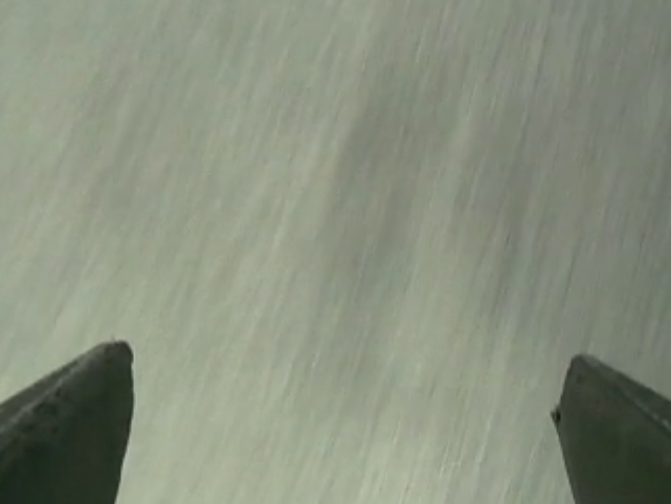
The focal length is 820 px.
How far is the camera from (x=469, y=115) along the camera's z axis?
288 mm

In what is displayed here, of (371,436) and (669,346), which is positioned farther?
(371,436)

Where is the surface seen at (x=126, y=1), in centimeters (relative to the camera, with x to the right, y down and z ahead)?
(-8.5, -10.2, 33.5)

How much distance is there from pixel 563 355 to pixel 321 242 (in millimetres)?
95

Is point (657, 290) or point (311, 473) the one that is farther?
point (311, 473)

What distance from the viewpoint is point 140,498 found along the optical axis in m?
0.33

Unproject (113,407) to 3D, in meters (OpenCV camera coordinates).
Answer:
(-0.038, 0.026, 0.139)

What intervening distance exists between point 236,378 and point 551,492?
0.402 feet

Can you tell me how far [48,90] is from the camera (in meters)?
0.35

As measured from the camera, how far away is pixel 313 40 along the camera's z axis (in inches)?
12.11

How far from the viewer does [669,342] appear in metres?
0.26

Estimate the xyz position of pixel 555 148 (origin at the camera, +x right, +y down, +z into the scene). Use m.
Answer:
(0.075, -0.035, 0.278)

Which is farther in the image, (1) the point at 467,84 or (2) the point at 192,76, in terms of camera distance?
(2) the point at 192,76

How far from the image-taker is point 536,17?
0.28m

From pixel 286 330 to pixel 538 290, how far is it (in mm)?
94

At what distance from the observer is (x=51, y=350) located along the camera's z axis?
1.119 ft

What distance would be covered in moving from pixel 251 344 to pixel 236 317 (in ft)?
0.04

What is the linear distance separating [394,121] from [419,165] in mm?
19

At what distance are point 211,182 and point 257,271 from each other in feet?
0.13

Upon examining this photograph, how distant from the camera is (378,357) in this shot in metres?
0.30

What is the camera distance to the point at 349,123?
30.2 centimetres

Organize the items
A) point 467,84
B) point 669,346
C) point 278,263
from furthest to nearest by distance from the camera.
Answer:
point 278,263, point 467,84, point 669,346

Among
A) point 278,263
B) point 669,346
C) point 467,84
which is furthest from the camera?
point 278,263
